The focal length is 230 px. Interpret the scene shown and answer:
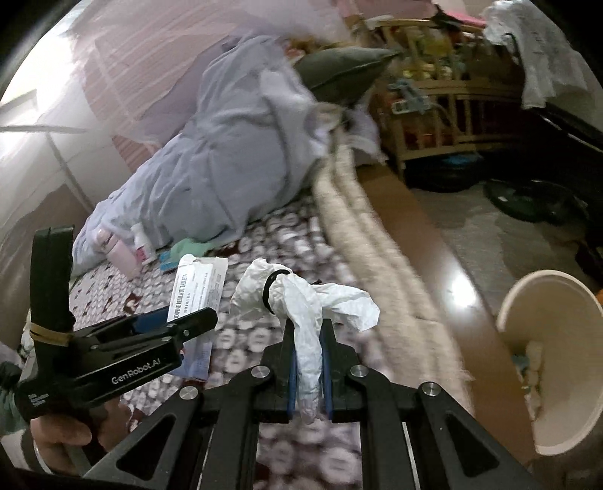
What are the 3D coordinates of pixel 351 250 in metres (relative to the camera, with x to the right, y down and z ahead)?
(0.045, -0.015, 0.210)

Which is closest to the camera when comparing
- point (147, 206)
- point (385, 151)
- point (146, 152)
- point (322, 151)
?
point (322, 151)

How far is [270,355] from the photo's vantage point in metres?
0.087

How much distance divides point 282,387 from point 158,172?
501mm

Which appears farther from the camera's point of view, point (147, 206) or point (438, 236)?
point (147, 206)

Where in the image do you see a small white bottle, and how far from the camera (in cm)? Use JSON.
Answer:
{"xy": [141, 241], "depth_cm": 48.5}

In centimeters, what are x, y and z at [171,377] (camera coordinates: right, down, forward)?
(-16.8, 14.2, 23.8)

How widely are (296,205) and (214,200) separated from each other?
136 millimetres

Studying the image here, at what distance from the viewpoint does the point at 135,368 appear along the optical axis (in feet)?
0.295

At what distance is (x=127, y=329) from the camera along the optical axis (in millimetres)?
157

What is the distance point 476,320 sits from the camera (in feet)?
0.501

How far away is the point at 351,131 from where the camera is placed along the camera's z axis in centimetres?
35.2

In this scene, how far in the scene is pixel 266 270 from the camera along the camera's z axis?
14.0 cm

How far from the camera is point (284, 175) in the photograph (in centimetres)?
30.7

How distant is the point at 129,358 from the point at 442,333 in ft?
0.639

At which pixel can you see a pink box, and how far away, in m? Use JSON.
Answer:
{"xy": [123, 254], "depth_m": 0.474}

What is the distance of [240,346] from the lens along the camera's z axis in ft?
0.756

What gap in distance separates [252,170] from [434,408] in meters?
0.323

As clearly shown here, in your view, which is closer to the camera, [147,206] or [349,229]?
[349,229]

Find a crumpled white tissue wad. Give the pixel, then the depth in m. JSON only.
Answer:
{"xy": [301, 301], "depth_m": 0.107}

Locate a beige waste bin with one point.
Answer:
(546, 362)
